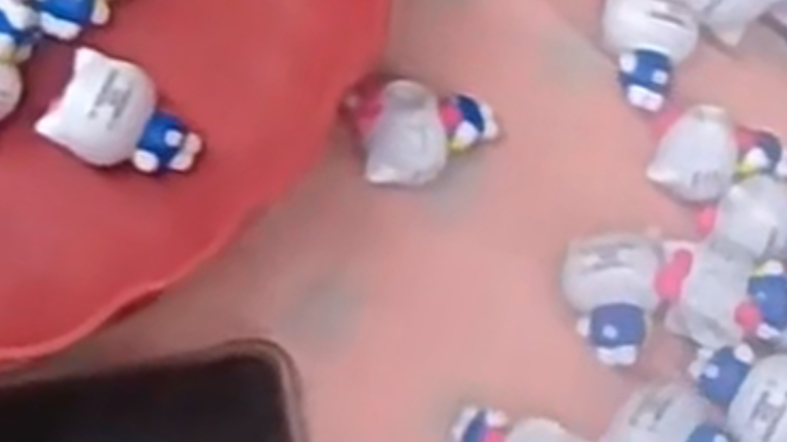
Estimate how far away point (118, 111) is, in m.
0.404
